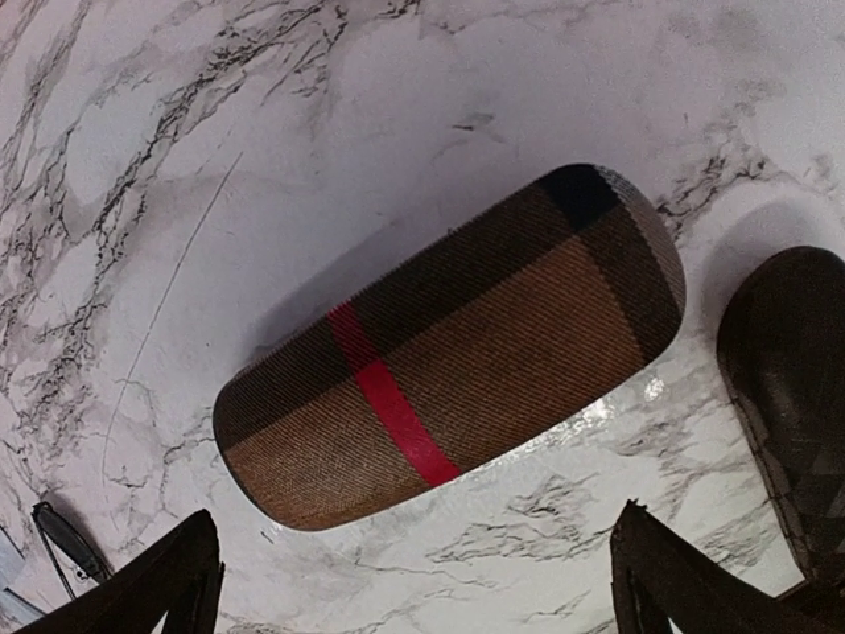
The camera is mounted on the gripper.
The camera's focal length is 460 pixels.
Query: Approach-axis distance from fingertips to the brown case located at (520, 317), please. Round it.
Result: 4 centimeters
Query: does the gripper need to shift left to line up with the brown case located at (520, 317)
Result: no
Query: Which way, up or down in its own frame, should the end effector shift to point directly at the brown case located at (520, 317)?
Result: up
